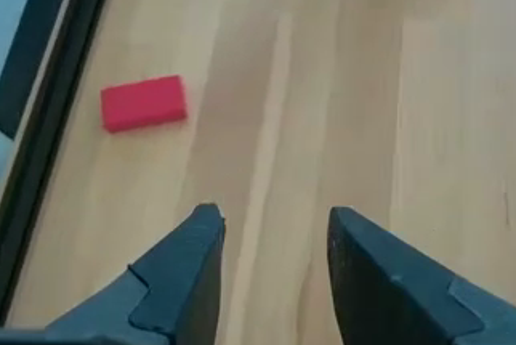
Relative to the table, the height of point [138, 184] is 0 mm.
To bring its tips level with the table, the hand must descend 236 mm.
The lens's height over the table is 345 mm.
